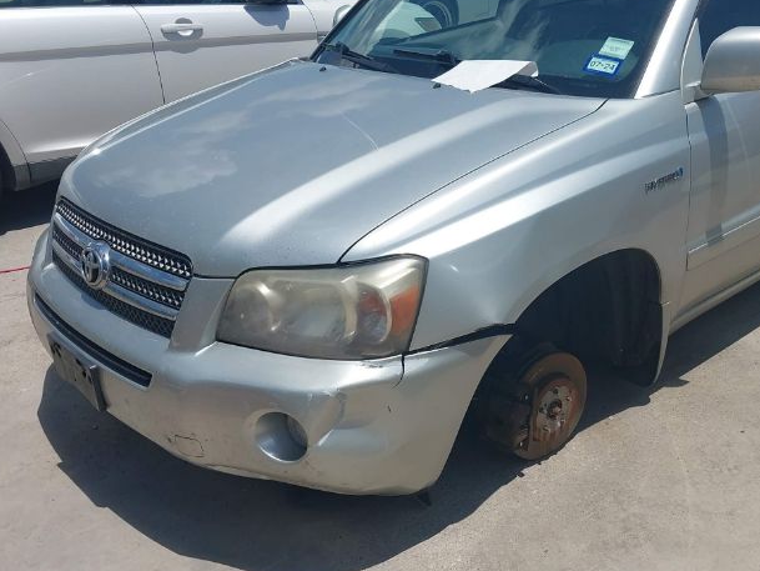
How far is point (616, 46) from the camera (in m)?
3.146
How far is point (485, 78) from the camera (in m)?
3.250
